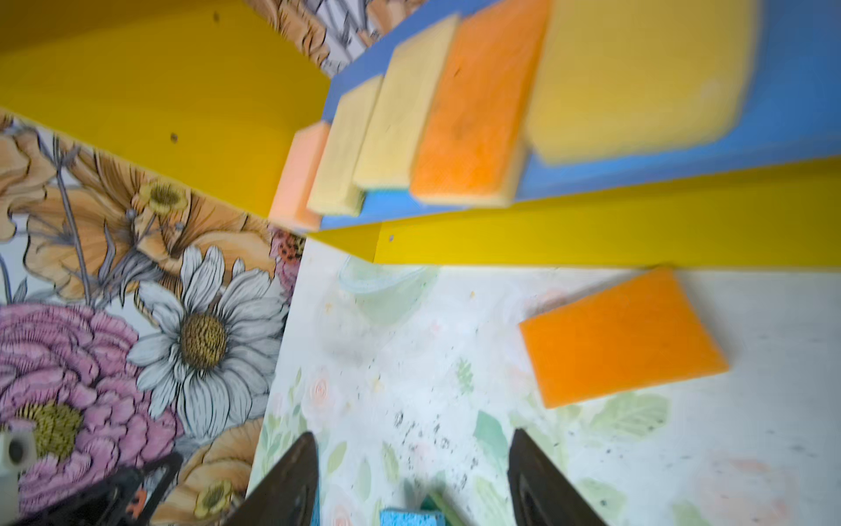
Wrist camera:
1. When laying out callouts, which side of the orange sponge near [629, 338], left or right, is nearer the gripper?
Left
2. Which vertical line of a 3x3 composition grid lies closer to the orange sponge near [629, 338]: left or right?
Right
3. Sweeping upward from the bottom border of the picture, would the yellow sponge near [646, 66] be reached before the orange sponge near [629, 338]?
No
